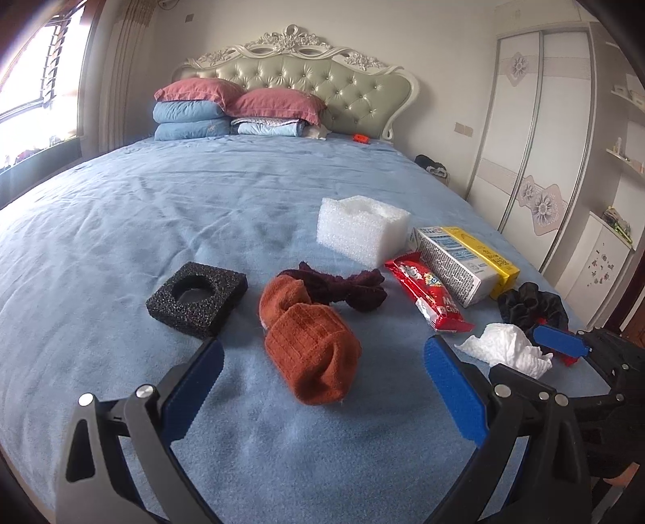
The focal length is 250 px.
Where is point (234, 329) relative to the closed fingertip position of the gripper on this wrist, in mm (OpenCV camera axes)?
(-68, 11, 47)

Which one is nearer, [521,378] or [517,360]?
[521,378]

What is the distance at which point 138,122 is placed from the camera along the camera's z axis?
144.3 cm

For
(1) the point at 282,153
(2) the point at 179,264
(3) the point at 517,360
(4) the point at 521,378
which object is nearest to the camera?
(4) the point at 521,378

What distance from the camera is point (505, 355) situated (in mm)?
139

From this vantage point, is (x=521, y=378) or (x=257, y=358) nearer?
(x=521, y=378)

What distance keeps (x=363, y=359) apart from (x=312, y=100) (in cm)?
164.9

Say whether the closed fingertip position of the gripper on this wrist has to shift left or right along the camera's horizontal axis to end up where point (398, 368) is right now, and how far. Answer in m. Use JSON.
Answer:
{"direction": "right", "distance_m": 0.054}

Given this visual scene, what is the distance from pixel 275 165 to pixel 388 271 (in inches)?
20.21

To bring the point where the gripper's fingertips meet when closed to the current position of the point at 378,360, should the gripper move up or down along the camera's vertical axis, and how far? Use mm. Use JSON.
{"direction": "down", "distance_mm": 30}

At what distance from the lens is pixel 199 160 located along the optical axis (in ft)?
2.134

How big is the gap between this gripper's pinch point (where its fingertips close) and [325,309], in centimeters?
1.6

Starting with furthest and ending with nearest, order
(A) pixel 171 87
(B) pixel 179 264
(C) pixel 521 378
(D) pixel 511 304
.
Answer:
(A) pixel 171 87
(B) pixel 179 264
(D) pixel 511 304
(C) pixel 521 378

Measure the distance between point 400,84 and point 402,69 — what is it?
16.1cm

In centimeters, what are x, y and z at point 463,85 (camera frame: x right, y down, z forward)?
(123.9, -163.5, 147.5)

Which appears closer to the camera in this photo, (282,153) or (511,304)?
(511,304)

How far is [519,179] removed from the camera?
1.328m

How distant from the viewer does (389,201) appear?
49.9 cm

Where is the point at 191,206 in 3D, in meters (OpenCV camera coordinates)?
(-0.220, -0.106, 0.362)

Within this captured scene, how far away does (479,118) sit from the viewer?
1633 millimetres

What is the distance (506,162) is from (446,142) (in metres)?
0.596

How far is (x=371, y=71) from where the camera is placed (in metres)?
1.455

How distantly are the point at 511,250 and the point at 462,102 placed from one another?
6.620ft

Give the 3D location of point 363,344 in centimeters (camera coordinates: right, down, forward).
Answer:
(2.9, 5.6, 17.9)

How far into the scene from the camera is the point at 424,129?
5.840ft

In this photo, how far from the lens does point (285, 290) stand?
0.154 meters

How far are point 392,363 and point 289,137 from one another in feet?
4.766
